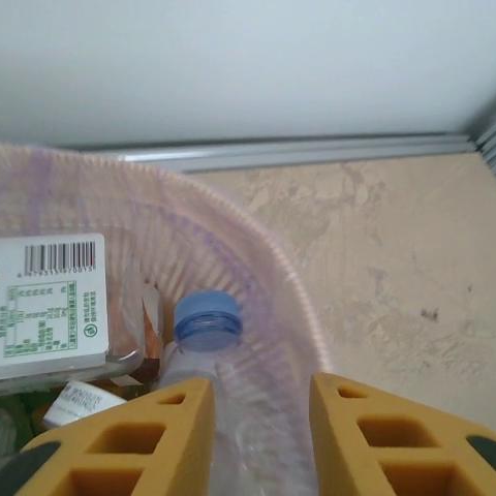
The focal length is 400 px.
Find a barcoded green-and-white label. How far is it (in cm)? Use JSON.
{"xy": [17, 310], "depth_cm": 15.0}
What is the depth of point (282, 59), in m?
0.540
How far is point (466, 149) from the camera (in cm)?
80.8
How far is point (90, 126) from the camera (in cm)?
54.6
